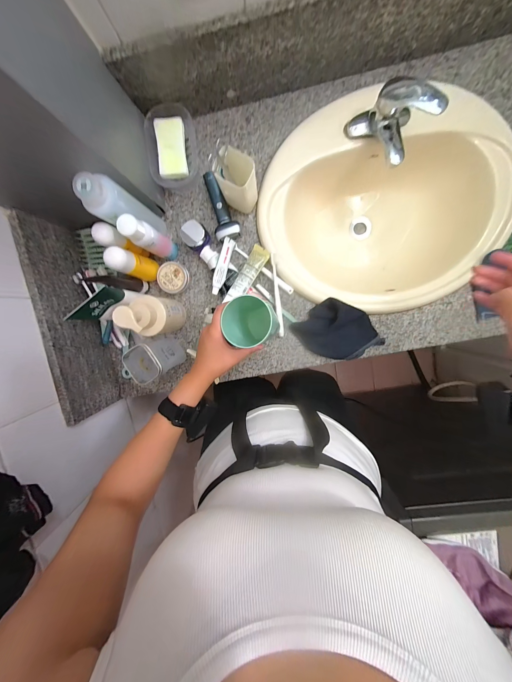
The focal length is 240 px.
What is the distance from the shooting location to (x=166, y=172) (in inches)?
19.60

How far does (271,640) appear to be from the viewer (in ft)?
0.501

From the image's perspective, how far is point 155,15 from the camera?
1.149 feet

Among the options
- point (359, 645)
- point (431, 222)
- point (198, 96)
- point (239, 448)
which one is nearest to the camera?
point (359, 645)

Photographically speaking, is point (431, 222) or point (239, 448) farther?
point (431, 222)

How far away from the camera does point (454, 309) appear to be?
1.748 feet

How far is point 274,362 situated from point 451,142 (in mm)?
590

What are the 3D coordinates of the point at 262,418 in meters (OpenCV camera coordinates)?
(0.011, 0.137, 0.426)

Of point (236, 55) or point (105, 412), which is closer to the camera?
point (236, 55)

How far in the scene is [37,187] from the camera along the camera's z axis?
45.9 centimetres

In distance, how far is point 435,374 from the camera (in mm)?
1278

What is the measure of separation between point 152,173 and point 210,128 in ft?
0.535

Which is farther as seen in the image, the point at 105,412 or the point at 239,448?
the point at 105,412

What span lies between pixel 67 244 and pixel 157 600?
637 millimetres

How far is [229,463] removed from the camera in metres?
0.381

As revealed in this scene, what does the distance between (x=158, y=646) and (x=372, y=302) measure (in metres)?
0.577

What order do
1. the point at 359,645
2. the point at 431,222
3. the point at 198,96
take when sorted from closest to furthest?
the point at 359,645 < the point at 198,96 < the point at 431,222

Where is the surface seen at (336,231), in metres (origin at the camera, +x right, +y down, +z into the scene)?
(0.224, -0.306, 0.672)

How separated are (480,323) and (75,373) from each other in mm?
864

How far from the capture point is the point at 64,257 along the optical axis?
1.713 feet

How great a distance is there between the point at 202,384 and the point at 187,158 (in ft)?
1.595

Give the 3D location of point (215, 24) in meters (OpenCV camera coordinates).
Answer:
(-0.062, -0.490, 0.372)

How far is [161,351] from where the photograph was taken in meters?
0.485
